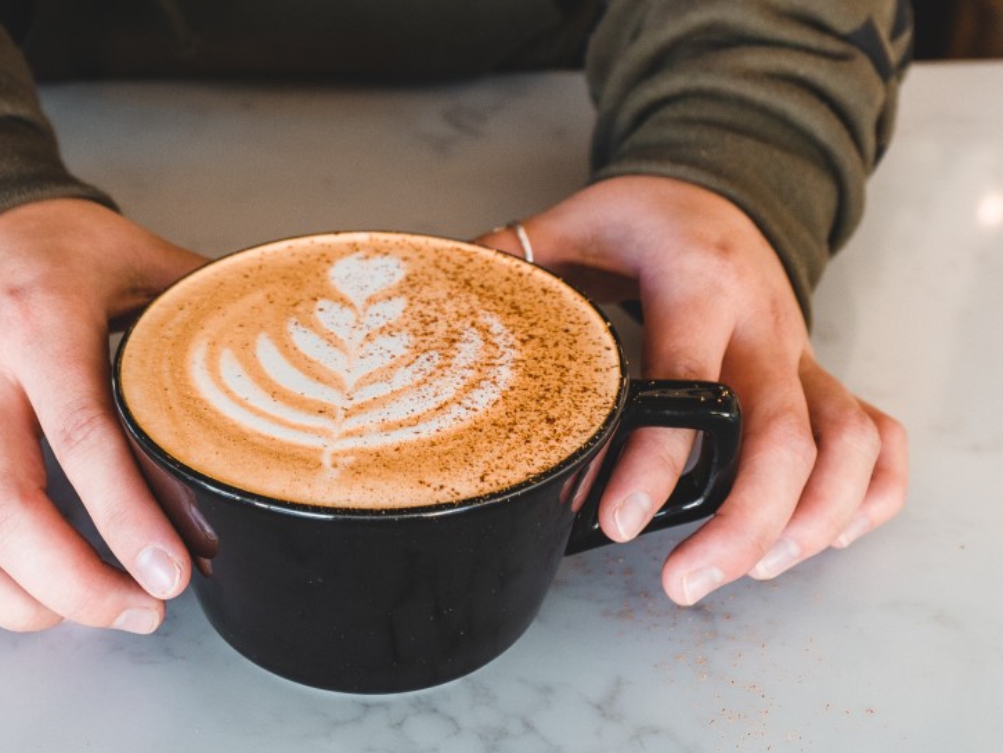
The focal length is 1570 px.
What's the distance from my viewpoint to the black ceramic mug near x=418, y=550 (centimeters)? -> 33.1
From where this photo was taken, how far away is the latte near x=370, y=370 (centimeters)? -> 38.5
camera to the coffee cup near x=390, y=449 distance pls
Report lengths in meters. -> 0.351
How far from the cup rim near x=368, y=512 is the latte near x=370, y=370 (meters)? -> 0.069
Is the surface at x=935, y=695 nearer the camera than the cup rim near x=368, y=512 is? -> no
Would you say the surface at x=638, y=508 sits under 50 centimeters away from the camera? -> yes
